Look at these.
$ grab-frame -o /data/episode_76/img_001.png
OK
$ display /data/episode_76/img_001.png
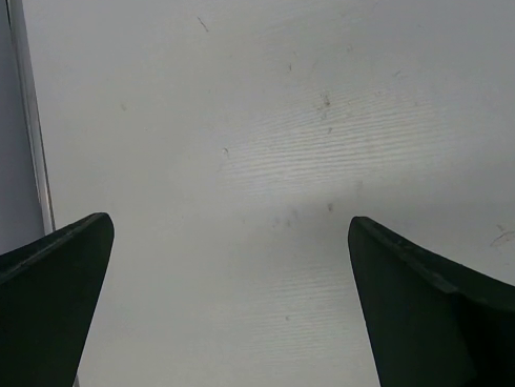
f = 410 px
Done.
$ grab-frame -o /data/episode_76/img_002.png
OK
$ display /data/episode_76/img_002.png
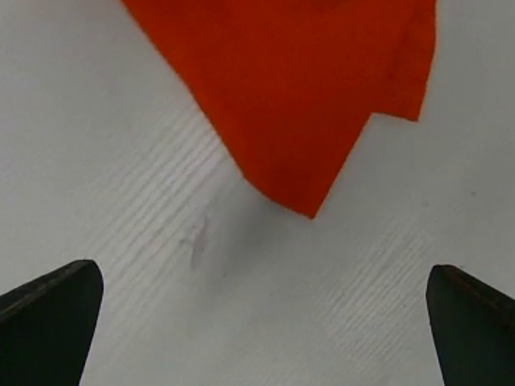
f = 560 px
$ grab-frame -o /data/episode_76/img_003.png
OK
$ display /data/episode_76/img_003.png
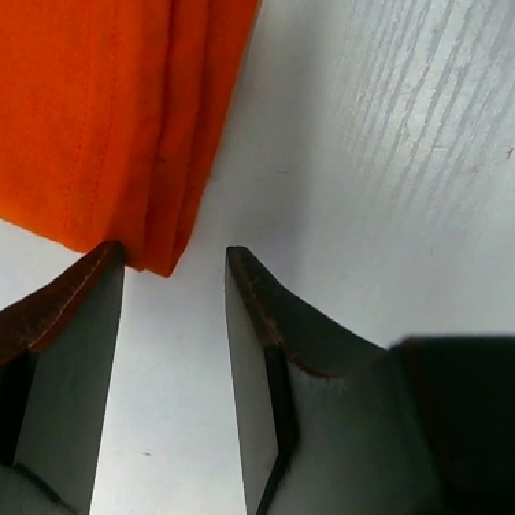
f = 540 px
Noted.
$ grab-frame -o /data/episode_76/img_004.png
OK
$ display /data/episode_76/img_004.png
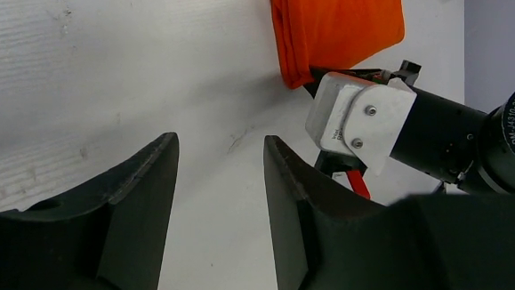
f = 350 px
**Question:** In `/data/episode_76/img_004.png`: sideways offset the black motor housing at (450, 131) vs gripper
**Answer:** About 5.9 inches right, I think.

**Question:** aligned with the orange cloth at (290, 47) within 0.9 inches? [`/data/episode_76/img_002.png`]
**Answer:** No.

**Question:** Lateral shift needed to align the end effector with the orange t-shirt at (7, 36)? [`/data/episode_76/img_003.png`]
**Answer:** Estimate: 1.6 inches left.

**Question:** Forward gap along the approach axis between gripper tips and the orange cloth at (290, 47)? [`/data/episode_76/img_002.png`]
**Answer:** Close to 6.0 inches.

